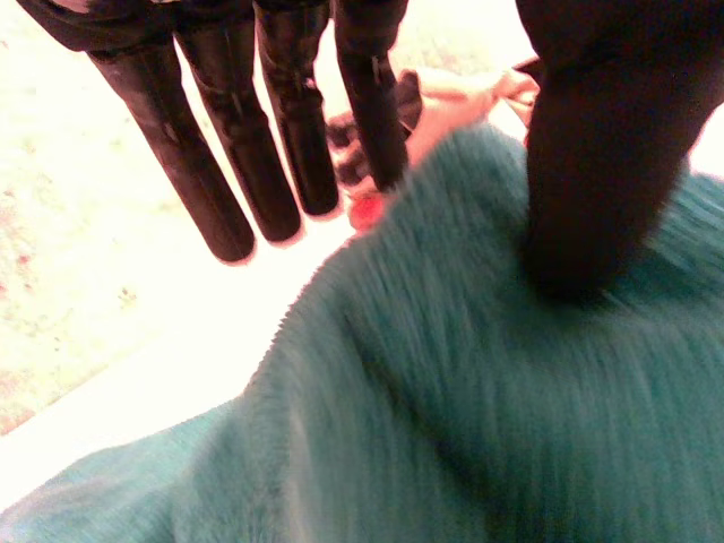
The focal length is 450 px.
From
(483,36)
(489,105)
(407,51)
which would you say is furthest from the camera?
(483,36)

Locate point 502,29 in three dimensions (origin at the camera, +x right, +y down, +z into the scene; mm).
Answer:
(509, -895, 1605)

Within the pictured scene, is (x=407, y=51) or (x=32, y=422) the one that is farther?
(x=407, y=51)

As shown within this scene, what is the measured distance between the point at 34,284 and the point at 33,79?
25.6 cm

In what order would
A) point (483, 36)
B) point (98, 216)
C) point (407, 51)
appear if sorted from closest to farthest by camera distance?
1. point (98, 216)
2. point (407, 51)
3. point (483, 36)

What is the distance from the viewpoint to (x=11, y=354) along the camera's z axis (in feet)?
1.657

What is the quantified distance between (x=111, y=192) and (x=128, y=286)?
0.130 m

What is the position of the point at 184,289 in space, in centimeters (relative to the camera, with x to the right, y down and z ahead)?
(-26.6, 2.0, 66.1)

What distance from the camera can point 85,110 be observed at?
58.6 centimetres

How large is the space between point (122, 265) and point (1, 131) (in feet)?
0.662

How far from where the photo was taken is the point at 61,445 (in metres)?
0.383

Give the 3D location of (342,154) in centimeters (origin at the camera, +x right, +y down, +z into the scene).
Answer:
(-2.5, -14.5, 53.3)

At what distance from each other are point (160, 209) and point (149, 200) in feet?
0.060

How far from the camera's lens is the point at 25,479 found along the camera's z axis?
0.352m

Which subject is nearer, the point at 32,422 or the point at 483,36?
the point at 32,422

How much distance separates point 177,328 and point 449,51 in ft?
3.714

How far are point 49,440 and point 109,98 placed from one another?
17.65 inches

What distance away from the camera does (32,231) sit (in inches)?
20.90

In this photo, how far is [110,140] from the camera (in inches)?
23.78

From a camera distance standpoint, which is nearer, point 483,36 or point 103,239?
point 103,239

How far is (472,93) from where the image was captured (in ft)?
1.463

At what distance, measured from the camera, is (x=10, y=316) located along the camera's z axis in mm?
508

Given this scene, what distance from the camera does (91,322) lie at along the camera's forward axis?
567mm
